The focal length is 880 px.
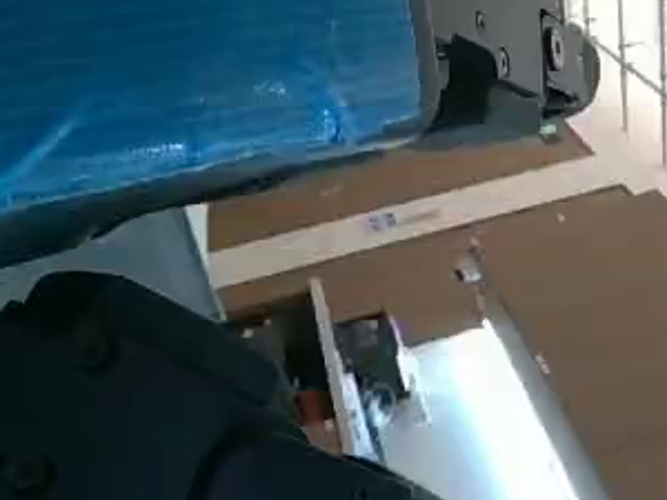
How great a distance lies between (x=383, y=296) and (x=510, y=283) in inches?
21.99

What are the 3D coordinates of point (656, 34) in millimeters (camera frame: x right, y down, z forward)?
(1634, -1091, 4329)

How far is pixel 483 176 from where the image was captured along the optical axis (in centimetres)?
436.9

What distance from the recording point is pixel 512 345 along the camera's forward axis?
3295mm

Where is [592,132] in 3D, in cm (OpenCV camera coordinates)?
(139.1, -63.3, 461.0)

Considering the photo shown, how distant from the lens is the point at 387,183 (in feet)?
14.68

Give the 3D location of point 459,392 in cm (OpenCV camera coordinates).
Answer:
(48.6, 54.8, 330.6)

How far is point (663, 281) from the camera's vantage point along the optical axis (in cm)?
332.9

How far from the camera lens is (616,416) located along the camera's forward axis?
2.79 meters

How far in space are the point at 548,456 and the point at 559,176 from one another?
1.73 metres

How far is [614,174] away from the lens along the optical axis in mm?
4218

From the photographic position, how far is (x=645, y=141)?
4.50m

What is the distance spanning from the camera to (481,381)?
10.909ft

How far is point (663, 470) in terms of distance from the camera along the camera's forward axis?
2.56 meters
